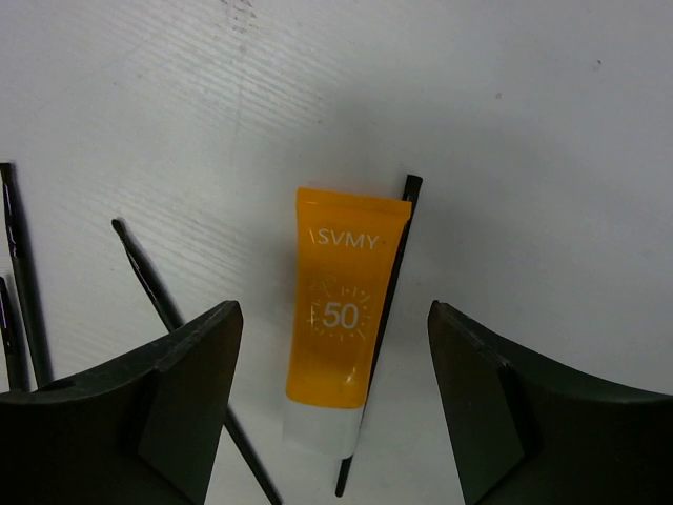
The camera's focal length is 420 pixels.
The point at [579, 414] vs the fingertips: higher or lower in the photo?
lower
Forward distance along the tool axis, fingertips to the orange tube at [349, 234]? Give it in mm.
27
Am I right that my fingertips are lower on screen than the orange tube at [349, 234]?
yes
